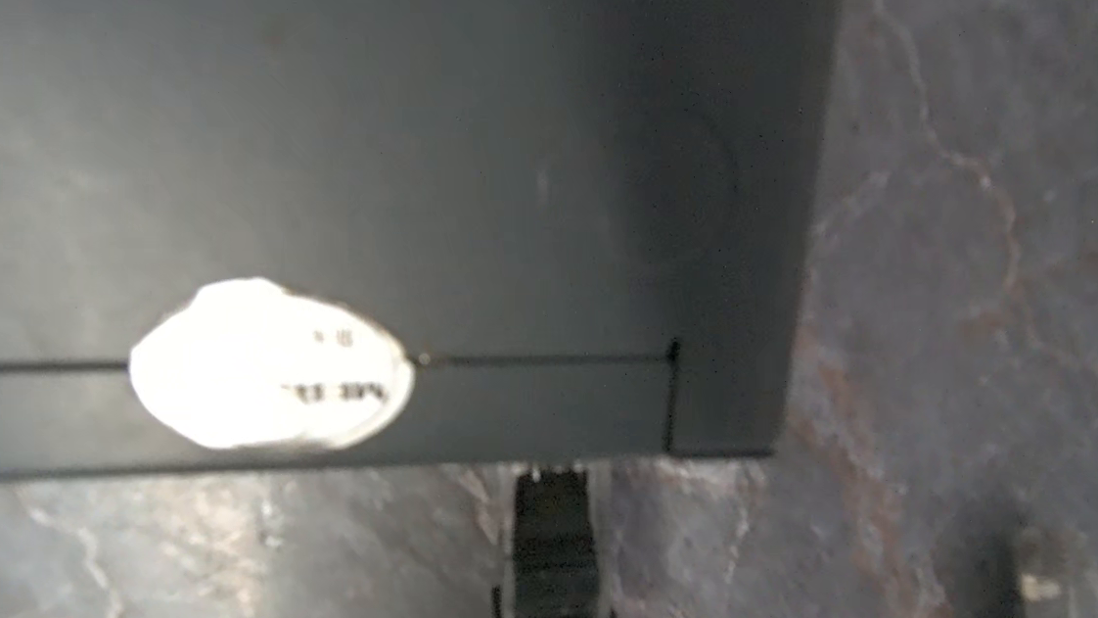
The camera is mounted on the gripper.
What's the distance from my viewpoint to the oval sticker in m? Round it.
0.05 m
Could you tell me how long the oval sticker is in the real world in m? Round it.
0.02 m
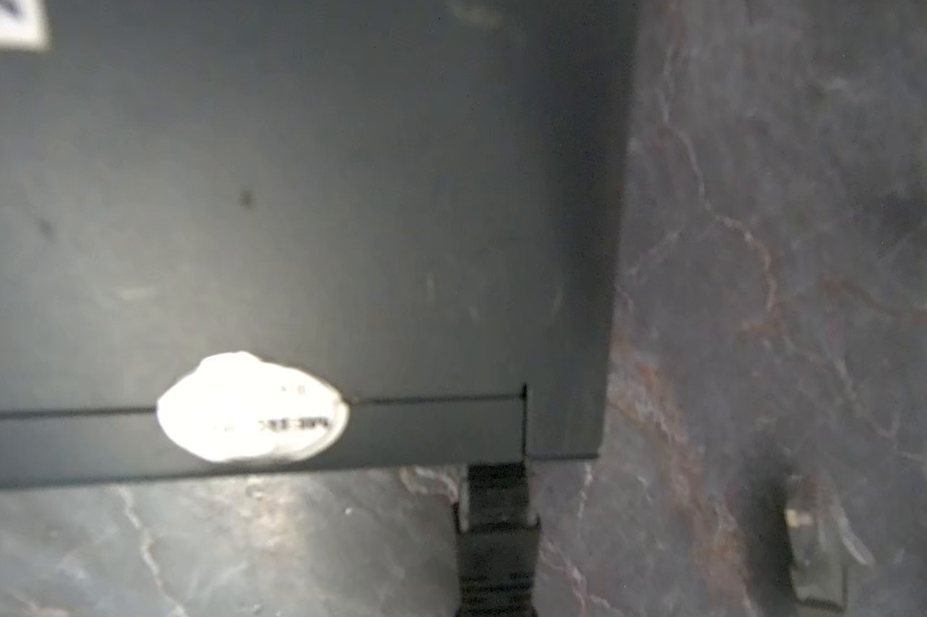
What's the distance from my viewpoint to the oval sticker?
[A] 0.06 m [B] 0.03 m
A
